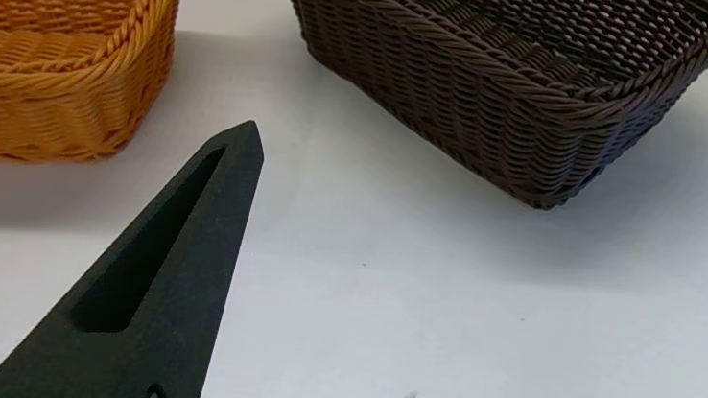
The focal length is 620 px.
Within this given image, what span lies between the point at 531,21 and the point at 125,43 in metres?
0.286

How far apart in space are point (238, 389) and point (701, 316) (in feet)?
0.742

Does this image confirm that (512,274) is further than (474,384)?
Yes

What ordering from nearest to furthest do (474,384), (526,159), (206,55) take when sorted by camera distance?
1. (474,384)
2. (526,159)
3. (206,55)

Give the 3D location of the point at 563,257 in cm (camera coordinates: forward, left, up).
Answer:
(32.6, -11.4, -3.2)

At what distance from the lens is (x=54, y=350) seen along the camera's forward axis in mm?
80

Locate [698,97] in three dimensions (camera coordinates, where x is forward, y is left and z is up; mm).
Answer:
(419, -252, 74)

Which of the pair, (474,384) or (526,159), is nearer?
(474,384)

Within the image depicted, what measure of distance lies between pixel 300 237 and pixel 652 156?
0.749 ft

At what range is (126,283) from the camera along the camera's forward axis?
0.092 meters

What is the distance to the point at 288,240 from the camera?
0.345 meters

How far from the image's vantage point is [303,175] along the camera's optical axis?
0.380 metres

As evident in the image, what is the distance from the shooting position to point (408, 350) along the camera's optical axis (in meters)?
0.294

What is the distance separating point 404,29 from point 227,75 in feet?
0.578

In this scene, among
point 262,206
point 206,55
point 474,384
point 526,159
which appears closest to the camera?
point 474,384

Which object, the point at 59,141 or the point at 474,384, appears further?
the point at 59,141

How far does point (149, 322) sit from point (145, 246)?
0.017m

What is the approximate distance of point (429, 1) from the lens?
1.612ft

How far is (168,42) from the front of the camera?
1.389 ft

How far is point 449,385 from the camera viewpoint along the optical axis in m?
0.280

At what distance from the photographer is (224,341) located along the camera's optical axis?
0.304 m

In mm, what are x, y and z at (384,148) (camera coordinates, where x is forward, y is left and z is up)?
(394, -20, 32)

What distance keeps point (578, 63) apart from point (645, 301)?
20.3 cm
